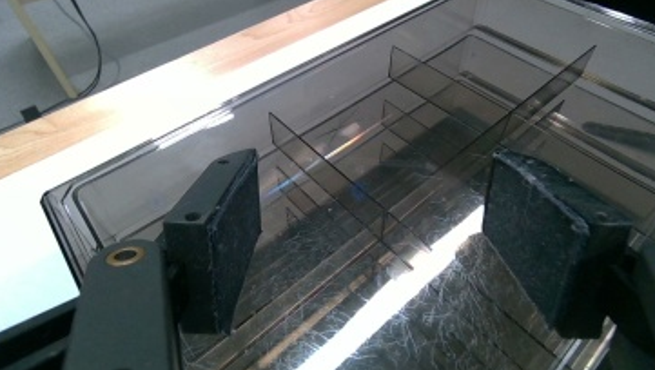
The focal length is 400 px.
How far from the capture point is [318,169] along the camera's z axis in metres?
0.149

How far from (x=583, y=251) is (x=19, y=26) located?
227.9 cm

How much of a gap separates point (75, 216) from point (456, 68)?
7.88 inches

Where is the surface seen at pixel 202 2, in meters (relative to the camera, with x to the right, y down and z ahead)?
(-0.572, -0.835, 1.781)

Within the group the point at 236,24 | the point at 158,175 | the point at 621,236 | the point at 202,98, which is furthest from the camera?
the point at 236,24

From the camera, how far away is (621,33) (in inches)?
6.80

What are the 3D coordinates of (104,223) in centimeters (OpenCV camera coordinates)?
(-6.9, 1.2, 12.3)

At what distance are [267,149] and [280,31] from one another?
0.267 meters

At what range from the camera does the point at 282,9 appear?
172.3 centimetres

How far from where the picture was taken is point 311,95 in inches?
6.60

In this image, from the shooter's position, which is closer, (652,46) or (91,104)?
(652,46)

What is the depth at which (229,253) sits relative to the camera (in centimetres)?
8.0

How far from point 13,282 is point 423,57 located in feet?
0.813

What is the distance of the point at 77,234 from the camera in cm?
10.8

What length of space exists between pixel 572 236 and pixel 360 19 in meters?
0.348

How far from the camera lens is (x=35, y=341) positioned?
0.061 metres

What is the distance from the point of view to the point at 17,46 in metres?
1.619

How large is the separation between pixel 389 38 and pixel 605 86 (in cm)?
10.9

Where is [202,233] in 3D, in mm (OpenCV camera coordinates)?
(-22, 8, 69)

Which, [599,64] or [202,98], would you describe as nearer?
[599,64]

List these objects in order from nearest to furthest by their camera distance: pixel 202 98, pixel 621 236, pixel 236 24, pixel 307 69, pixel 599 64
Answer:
pixel 621 236
pixel 307 69
pixel 599 64
pixel 202 98
pixel 236 24

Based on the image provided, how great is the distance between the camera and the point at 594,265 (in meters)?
0.065
